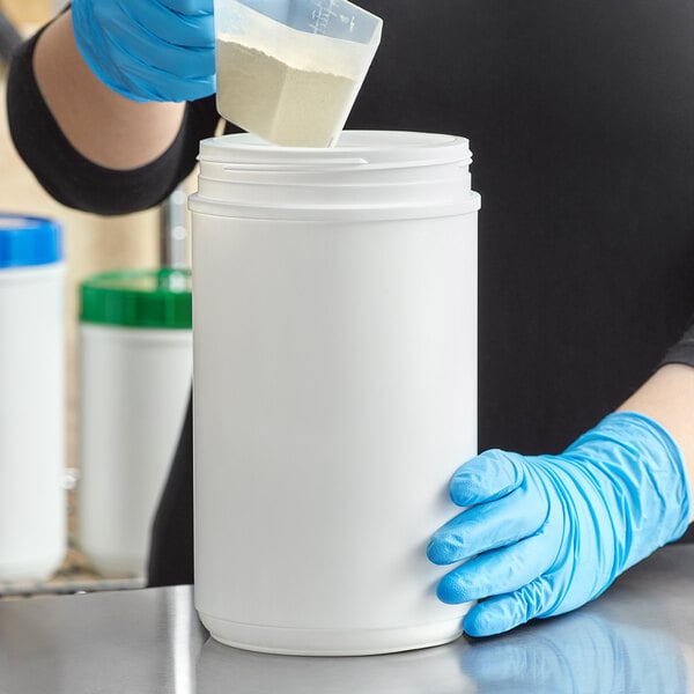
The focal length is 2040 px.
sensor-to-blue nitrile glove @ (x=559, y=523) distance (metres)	0.85
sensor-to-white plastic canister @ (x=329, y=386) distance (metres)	0.79
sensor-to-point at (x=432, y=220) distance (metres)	0.79
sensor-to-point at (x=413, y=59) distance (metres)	1.05
